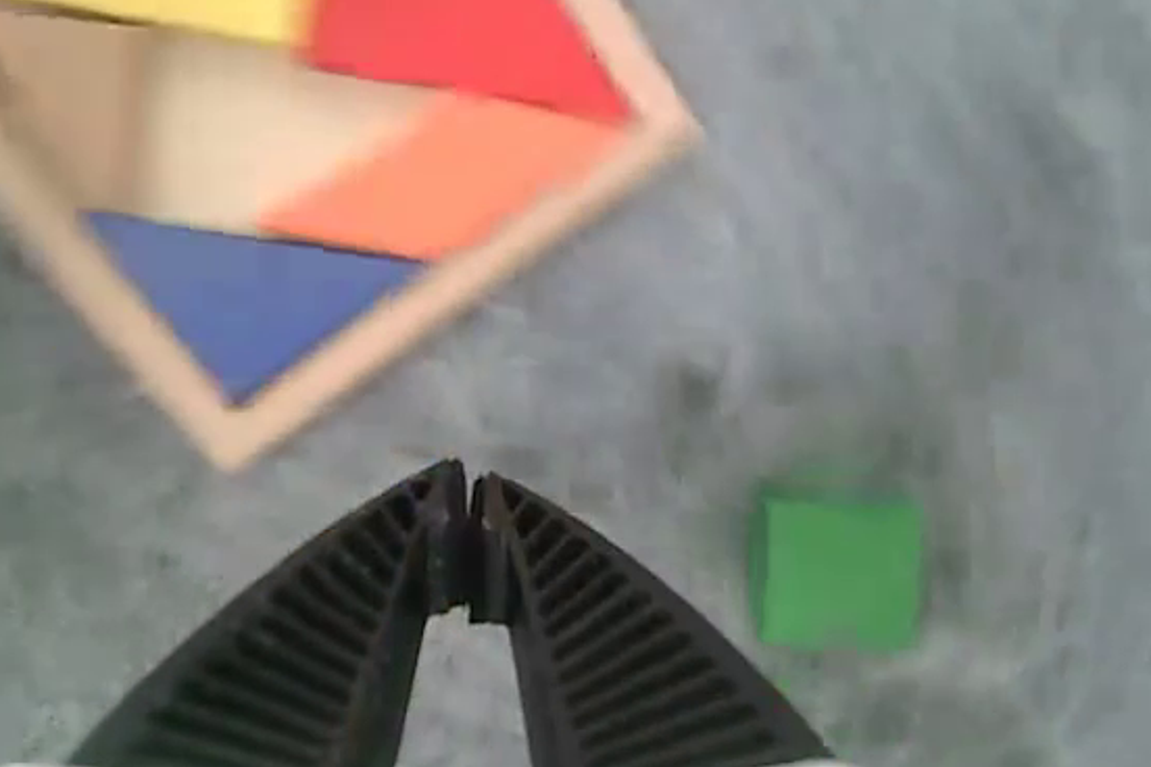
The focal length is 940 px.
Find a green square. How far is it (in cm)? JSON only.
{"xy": [839, 567], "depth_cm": 21.5}
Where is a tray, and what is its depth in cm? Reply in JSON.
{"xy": [242, 430], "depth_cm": 19.8}
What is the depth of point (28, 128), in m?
0.184
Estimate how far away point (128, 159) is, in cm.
18.6
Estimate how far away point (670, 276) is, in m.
0.209
